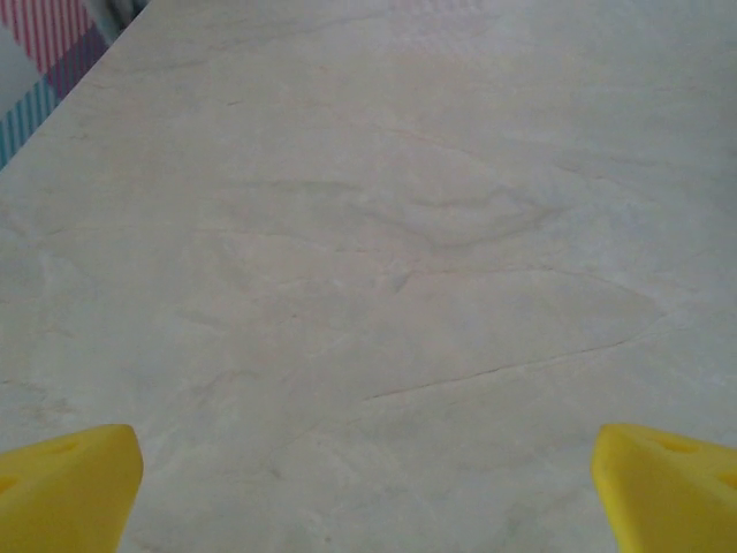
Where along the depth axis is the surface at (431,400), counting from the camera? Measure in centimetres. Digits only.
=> 16.3
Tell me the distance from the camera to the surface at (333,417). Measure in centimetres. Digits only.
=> 16.4
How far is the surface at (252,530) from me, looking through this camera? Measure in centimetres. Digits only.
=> 14.5
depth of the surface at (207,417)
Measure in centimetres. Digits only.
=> 16.9
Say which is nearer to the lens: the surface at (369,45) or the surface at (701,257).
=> surface at (701,257)
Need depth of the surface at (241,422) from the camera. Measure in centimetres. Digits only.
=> 16.6
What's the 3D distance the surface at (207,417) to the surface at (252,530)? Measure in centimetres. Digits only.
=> 4.4
